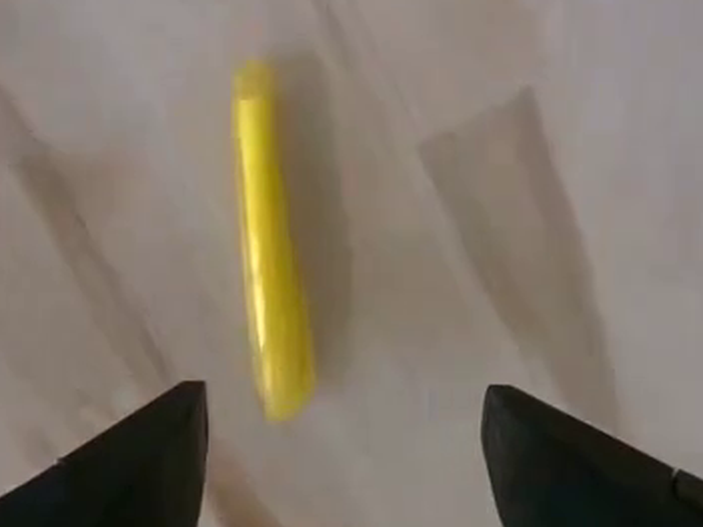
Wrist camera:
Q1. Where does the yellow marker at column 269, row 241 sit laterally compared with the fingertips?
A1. 1.8cm to the left

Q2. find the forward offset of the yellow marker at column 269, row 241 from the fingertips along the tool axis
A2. roughly 6.4cm

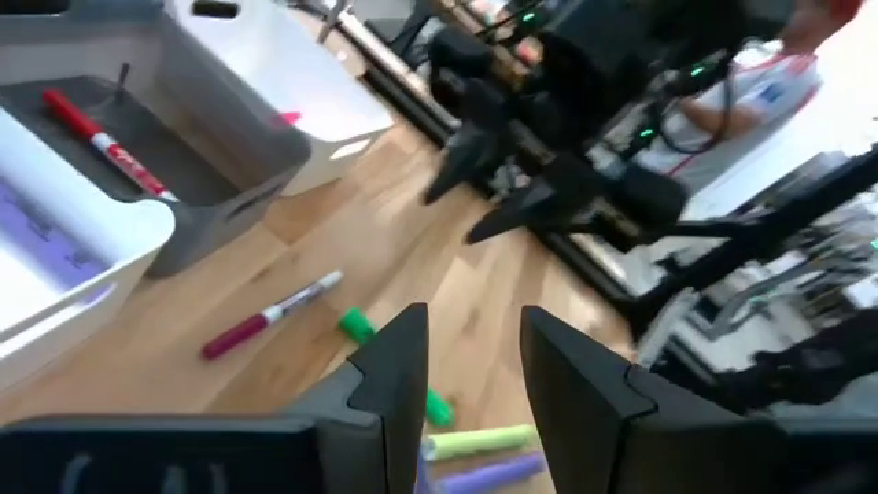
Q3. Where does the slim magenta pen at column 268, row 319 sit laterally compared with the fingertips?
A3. 13.7cm to the left

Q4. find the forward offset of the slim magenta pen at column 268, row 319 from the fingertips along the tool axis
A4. roughly 18.7cm

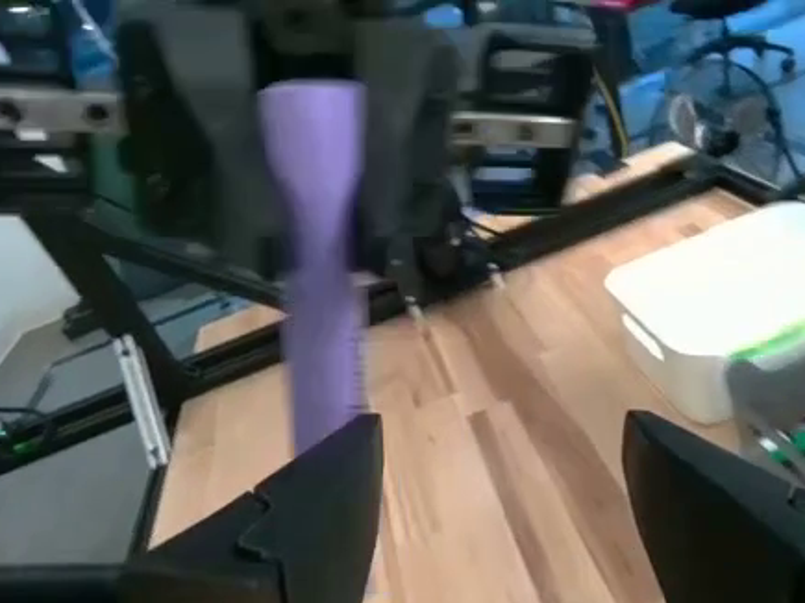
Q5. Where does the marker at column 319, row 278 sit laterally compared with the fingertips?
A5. 3.7cm to the left

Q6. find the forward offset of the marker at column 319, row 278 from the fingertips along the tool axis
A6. roughly 1.9cm

